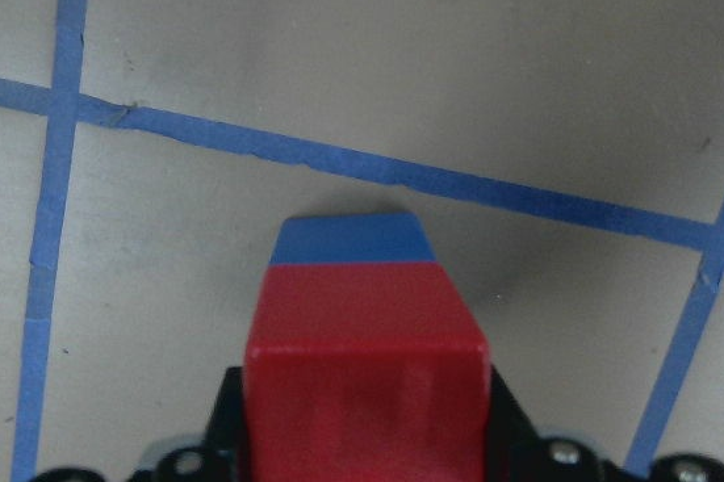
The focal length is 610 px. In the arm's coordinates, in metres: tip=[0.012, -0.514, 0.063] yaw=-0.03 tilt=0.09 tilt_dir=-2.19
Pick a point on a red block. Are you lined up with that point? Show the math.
Red block: pixel (371, 368)
Going straight down, the gripper lands at: (359, 401)
Error right in the picture: about 0.001 m
Error up in the picture: about 0.027 m
Picture right, in the arm's axes = (cos(yaw), sin(yaw)) = (cos(-0.03), sin(-0.03)) = (1.000, -0.030)
Picture up, in the arm's axes = (-sin(yaw), cos(yaw)) = (0.030, 1.000)
Move = error right * picture right + error up * picture up = 0.001 * (1.000, -0.030) + 0.027 * (0.030, 1.000) = (0.002, 0.027) m
Goal = tip + move = (0.012, -0.514) + (0.002, 0.027) = (0.014, -0.487) m
Length of the move = sqrt(0.002^2 + 0.027^2) = 0.027 m
Lined up (within 0.02 m)? 0.027 >= 0.02, so no
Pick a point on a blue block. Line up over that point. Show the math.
Blue block: pixel (351, 239)
Going straight down, the gripper lands at: (359, 401)
Error right in the picture: about -0.002 m
Error up in the picture: about 0.035 m
Picture right, in the arm's axes = (cos(yaw), sin(yaw)) = (cos(-0.03), sin(-0.03)) = (1.000, -0.030)
Picture up, in the arm's axes = (-sin(yaw), cos(yaw)) = (0.030, 1.000)
Move = error right * picture right + error up * picture up = -0.002 * (1.000, -0.030) + 0.035 * (0.030, 1.000) = (-0.001, 0.035) m
Goal = tip + move = (0.012, -0.514) + (-0.001, 0.035) = (0.011, -0.479) m
Length of the move = sqrt((-0.001)^2 + 0.035^2) = 0.035 m
Lined up to begin with (within 0.02 m)? 0.035 >= 0.02, so no
